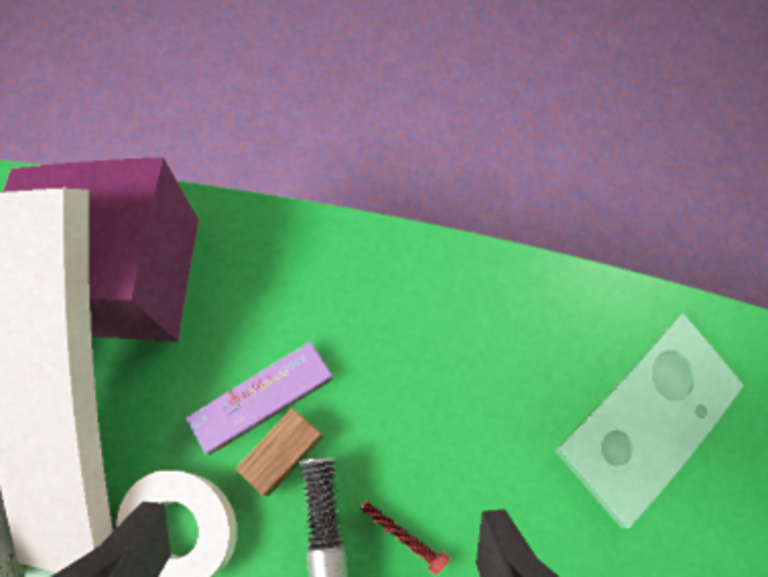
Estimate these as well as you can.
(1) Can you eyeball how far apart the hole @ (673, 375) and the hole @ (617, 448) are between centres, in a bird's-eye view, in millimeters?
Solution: 59
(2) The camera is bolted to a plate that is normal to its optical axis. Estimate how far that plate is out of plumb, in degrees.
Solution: 68
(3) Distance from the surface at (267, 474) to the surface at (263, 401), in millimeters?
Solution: 41
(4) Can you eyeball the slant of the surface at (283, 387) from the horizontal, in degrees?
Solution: 0
